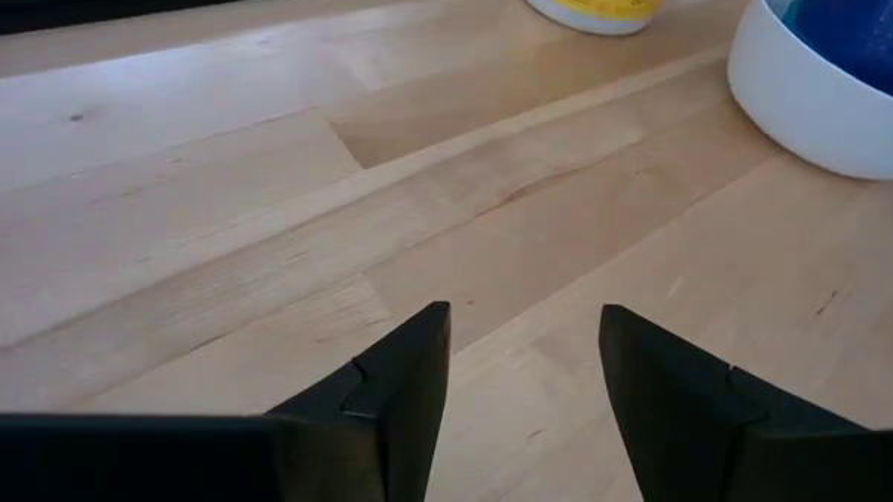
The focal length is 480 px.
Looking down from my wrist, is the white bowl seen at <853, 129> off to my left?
No.
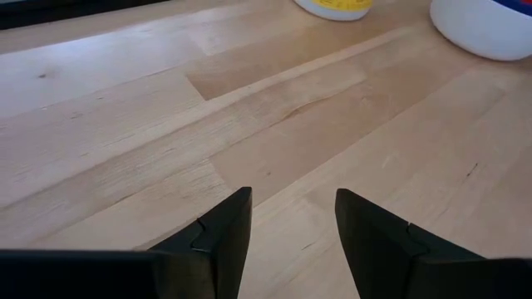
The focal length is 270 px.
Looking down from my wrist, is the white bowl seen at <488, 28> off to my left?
No.
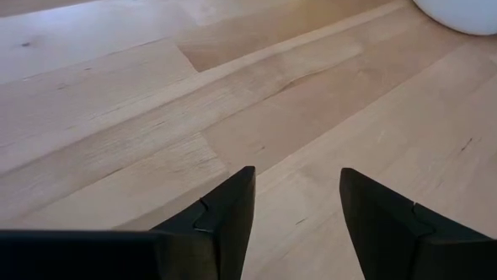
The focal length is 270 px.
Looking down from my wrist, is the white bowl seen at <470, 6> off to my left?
No.
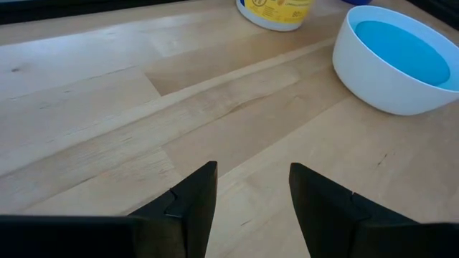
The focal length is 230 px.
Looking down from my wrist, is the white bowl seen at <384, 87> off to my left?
No.
